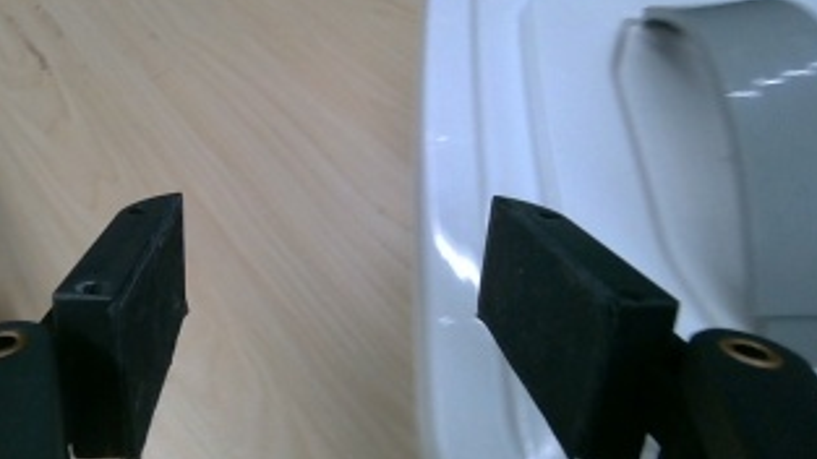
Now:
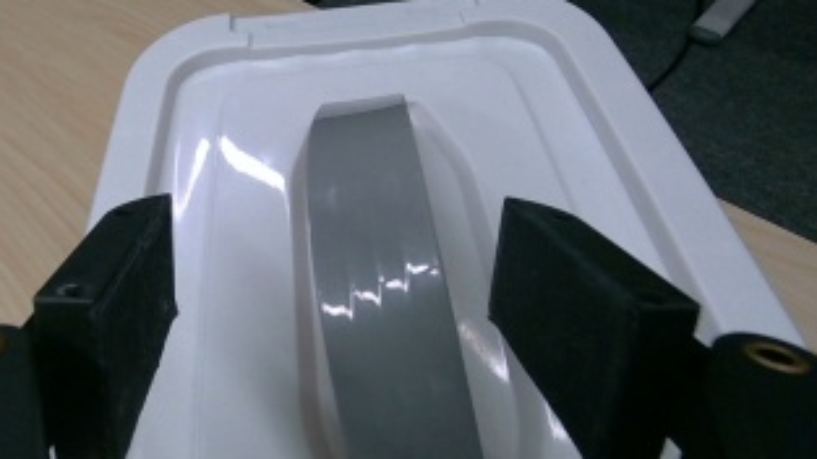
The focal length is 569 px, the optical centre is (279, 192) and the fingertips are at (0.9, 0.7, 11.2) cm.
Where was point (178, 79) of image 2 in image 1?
out of view
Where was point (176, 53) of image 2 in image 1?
out of view
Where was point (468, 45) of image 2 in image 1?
out of view
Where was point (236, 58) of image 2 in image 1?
out of view
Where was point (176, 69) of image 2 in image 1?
out of view
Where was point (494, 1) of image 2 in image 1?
out of view
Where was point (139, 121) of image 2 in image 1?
[452, 12]
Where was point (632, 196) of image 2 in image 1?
out of view
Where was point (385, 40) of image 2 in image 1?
out of view
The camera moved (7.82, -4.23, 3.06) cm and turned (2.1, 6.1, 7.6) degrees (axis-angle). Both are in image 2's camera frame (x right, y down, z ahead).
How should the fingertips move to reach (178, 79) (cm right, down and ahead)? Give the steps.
Match in image 1: out of view, so can't triangulate
Estimated depth ≈ 20.2 cm
Right of the camera = (x − centre x) × depth ÷ focal length = (178 − 279) × 20.2 ÷ 569 = -3.6 cm
Down from the camera = (y − centre y) × depth ÷ focal length = (79 − 192) × 20.2 ÷ 569 = -4.0 cm
Offset = (right, down, depth) − fingertips = (-3.6, -4.0, 20.2) − (0.9, 0.7, 11.2) = (-4.5, -4.7, 9.0) cm
Between the fingers? no
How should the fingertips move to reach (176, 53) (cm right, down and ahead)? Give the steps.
Match in image 1: out of view, so can't triangulate
Estimated depth ≈ 20.4 cm
Right of the camera = (x − centre x) × depth ÷ focal length = (176 − 279) × 20.4 ÷ 569 = -3.7 cm
Down from the camera = (y − centre y) × depth ÷ focal length = (53 − 192) × 20.4 ÷ 569 = -5.0 cm
Offset = (right, down, depth) − fingertips = (-3.7, -5.0, 20.4) − (0.9, 0.7, 11.2) = (-4.6, -5.7, 9.2) cm
Between the fingers? no
